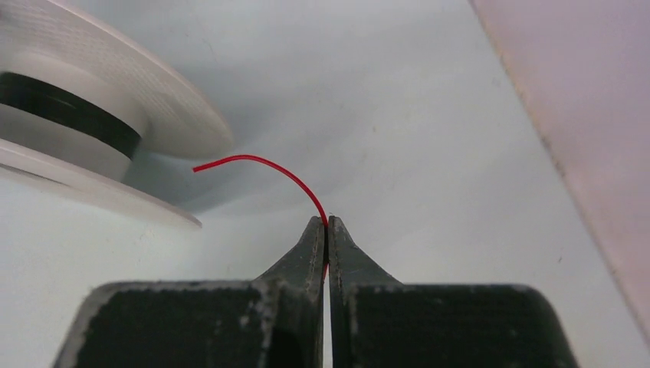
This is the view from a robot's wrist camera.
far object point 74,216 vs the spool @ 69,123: point 74,216
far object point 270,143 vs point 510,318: point 270,143
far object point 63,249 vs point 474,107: point 474,107
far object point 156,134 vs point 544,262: point 544,262
